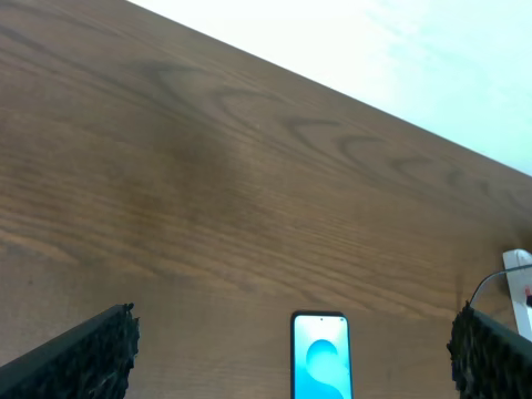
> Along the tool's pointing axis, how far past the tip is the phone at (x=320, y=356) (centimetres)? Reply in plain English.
Depth-wise, along the approach, the phone at (x=320, y=356) lies in front of the fingers by 22.0 centimetres.
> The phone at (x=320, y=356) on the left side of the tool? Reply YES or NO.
NO.
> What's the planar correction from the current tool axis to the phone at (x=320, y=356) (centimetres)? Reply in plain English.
Aligning the claw with the phone at (x=320, y=356) in the gripper frame takes 2.7 centimetres to the right and 27.0 centimetres down.
